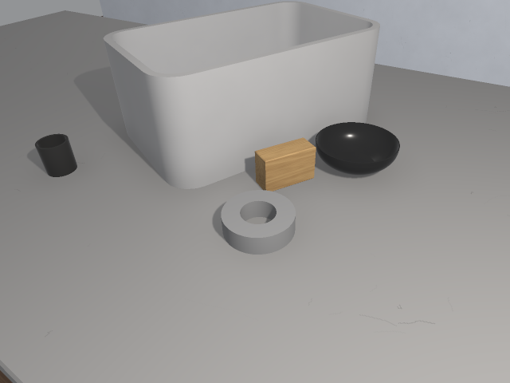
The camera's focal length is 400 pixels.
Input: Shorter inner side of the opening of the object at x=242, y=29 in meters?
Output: 0.171 metres
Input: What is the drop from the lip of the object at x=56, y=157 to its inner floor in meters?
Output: 0.027 metres
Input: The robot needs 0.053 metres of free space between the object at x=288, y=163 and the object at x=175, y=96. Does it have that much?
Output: No
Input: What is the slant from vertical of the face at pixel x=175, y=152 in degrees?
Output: 0°
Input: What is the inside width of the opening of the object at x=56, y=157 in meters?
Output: 0.029 metres
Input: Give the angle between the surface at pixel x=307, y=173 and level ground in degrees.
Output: 90°
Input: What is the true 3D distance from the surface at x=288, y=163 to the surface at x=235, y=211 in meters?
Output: 0.080 metres
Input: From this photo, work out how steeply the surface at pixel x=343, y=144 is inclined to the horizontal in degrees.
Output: 37°
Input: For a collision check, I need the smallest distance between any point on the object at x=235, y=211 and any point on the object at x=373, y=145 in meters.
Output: 0.070 metres
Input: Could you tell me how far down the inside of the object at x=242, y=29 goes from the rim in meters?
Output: 0.111 metres
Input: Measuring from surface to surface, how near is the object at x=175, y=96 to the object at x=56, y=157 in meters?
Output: 0.070 metres
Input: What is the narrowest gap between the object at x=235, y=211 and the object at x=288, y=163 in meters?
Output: 0.019 metres
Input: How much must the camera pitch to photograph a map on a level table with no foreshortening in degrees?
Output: 53°
